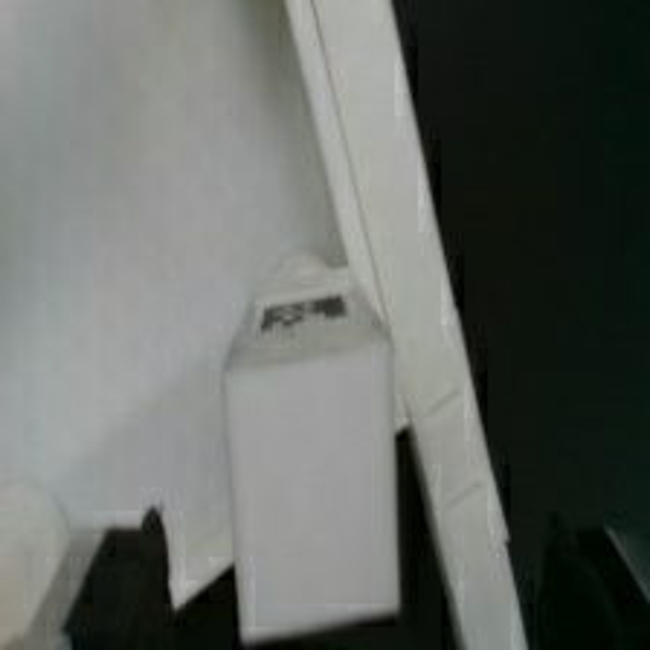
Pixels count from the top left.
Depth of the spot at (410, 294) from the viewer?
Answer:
0.143 m
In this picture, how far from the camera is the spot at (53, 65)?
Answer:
0.154 m
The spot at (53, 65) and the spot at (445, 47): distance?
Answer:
0.133 m
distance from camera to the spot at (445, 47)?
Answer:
0.161 m
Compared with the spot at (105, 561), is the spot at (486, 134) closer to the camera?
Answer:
No
